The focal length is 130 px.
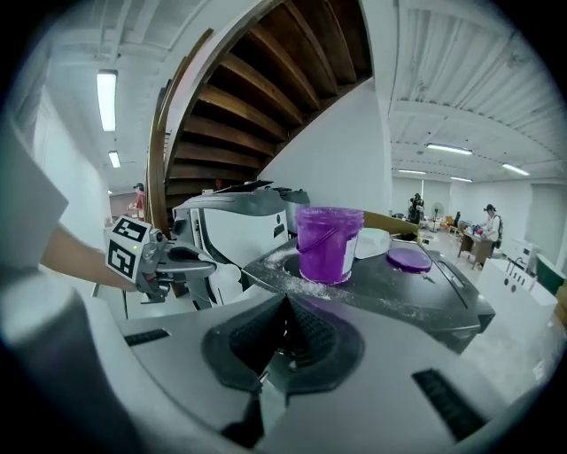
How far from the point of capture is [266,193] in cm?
67.5

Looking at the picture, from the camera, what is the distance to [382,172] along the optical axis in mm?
1215

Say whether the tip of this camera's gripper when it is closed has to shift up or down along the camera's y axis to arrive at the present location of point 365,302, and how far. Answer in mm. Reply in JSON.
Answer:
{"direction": "down", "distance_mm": 96}

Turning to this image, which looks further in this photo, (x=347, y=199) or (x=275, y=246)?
(x=347, y=199)

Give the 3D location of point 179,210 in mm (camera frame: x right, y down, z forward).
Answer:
(-623, -101, 649)

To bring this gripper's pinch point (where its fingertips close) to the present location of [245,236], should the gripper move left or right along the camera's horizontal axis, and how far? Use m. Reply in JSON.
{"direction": "left", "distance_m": 0.177}

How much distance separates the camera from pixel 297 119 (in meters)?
1.261

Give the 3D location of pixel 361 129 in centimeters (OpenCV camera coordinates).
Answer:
(83.0, -108.6, 116.9)

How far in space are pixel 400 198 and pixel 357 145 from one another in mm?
5183

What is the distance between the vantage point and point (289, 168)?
1.686 m

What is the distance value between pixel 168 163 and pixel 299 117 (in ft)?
4.809

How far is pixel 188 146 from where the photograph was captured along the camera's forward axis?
3.155ft

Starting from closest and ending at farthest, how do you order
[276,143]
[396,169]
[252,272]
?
[252,272], [276,143], [396,169]

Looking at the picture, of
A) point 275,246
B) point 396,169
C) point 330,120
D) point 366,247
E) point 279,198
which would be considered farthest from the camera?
point 396,169

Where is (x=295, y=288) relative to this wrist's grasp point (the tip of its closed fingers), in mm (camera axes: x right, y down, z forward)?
(26, 82, 175)

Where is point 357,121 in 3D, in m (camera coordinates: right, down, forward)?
(0.788, -1.196, 1.154)

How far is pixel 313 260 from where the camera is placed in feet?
0.960

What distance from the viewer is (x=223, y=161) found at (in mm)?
1338

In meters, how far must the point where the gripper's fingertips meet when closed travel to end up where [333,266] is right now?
0.206

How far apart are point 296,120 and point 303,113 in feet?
0.655

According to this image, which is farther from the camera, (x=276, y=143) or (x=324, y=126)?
(x=276, y=143)

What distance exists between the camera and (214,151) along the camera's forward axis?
120.7cm

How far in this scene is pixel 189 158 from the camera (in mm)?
1015

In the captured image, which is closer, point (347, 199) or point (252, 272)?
point (252, 272)

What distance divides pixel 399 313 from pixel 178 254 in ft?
1.440

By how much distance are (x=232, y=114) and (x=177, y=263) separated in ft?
4.174

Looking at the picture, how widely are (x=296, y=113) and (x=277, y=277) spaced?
166.5cm
